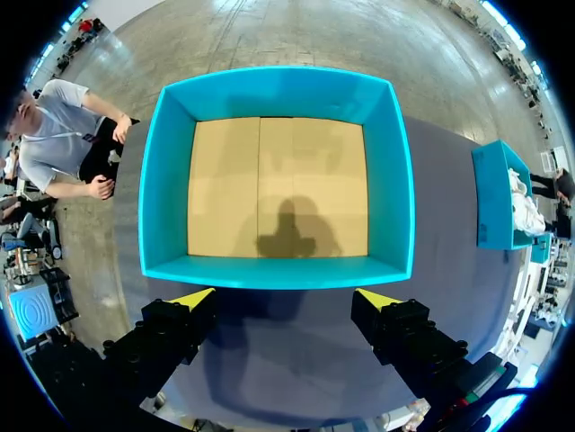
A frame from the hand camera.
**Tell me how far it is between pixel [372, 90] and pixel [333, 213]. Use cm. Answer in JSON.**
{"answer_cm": 23}

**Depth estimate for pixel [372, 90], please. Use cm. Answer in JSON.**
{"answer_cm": 23}

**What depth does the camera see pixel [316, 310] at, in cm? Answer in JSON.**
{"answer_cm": 35}

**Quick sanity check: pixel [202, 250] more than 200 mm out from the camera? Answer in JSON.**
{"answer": true}

